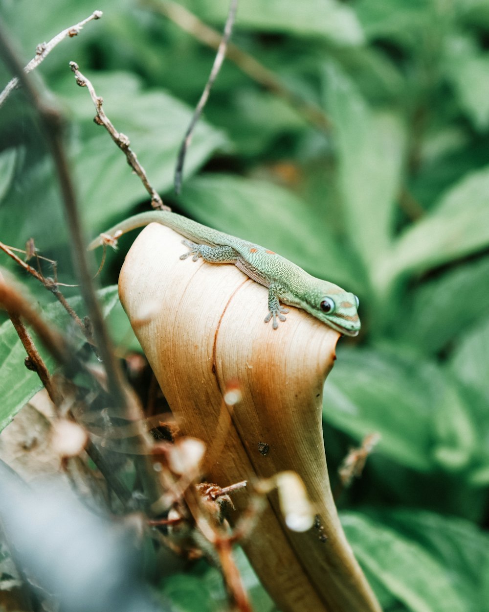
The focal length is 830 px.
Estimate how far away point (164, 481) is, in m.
0.253
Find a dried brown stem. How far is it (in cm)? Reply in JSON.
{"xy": [117, 137], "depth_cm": 26.5}
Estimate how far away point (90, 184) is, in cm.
40.8
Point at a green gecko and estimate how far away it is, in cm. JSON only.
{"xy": [257, 269], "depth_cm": 28.0}
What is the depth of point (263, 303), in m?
0.244
